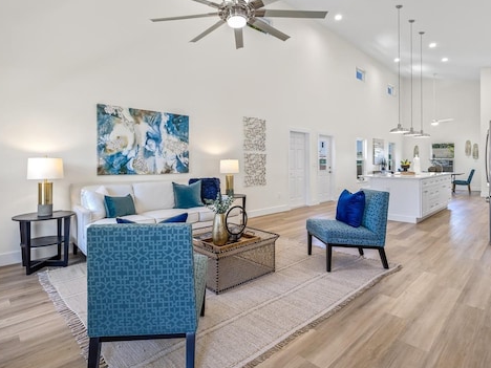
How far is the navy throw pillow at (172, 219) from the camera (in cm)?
214.8
